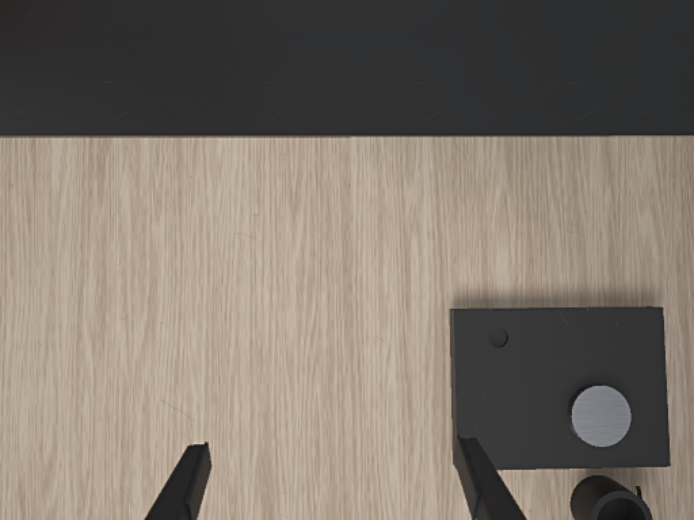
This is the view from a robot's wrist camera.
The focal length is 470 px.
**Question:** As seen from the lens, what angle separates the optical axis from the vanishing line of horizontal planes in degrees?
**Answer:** 87 deg

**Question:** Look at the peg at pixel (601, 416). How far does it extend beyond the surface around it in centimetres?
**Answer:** 0.7 centimeters

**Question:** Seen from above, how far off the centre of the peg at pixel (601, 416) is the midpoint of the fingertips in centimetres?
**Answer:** 18.3 centimeters

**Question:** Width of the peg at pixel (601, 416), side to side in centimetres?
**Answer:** 4.0 centimeters

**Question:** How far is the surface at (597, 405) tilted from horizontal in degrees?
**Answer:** 0 deg

